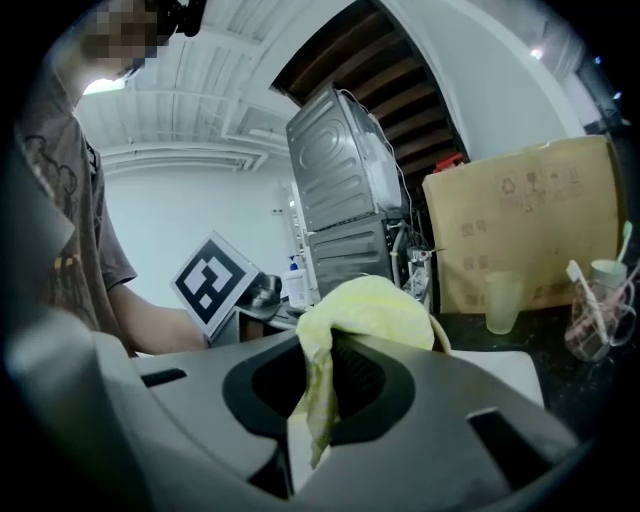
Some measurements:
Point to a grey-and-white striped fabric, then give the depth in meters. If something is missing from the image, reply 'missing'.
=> missing
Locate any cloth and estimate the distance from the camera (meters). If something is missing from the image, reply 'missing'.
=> x=365, y=305, 0.097 meters
